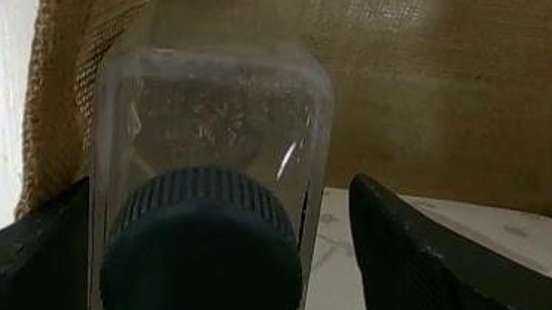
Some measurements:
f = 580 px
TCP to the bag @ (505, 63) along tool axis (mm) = 107
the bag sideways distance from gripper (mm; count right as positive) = +127
